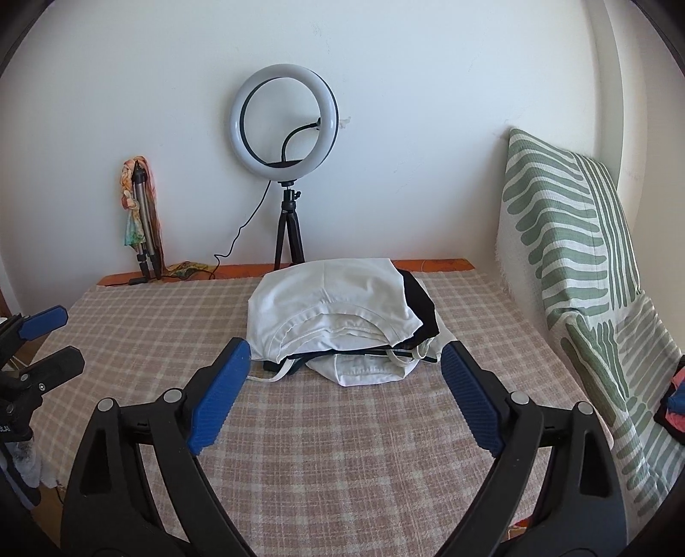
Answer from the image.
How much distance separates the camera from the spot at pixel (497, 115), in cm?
Roughly 51.6 cm.
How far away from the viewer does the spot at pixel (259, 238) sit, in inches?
Close to 24.8 in.
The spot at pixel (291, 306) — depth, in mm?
Somewhere near 388 mm.
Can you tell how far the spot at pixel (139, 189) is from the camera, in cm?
Estimated at 47.5 cm.
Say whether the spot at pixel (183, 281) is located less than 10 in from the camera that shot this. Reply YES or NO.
NO.
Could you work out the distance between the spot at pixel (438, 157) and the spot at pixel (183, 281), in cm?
They're about 69.7 cm apart.
